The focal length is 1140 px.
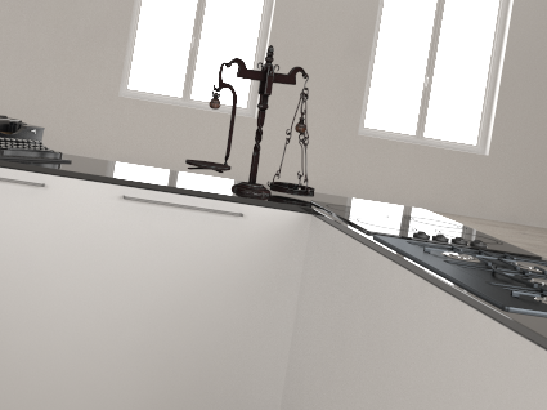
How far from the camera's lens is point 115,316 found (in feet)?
11.5

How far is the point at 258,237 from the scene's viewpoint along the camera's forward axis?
3.57 metres

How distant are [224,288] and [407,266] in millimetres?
956

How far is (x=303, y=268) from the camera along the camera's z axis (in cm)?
361

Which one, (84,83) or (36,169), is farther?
(84,83)

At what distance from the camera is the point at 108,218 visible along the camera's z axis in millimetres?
3458

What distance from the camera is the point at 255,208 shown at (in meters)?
3.55

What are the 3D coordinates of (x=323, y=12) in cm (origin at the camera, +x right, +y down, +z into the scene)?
(65, -246, 1451)

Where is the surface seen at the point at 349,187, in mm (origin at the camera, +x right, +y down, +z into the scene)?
(966, -236, 14897)

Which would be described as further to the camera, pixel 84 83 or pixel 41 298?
pixel 84 83

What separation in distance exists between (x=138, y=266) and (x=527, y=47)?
12.5 m

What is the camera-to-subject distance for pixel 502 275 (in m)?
2.71

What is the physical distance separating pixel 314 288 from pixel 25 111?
1097 cm

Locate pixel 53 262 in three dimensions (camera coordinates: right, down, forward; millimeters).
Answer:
(-665, 174, 3440)

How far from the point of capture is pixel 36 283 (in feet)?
11.3

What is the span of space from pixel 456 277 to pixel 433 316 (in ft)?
0.32

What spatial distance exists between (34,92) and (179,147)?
6.42ft

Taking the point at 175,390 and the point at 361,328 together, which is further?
the point at 175,390

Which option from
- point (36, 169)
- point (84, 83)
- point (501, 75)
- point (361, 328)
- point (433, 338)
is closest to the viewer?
point (433, 338)

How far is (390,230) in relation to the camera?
3280 millimetres

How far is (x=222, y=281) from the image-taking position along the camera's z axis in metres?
3.56

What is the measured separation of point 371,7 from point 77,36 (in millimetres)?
3792

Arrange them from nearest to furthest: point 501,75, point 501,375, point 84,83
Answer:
point 501,375 → point 84,83 → point 501,75
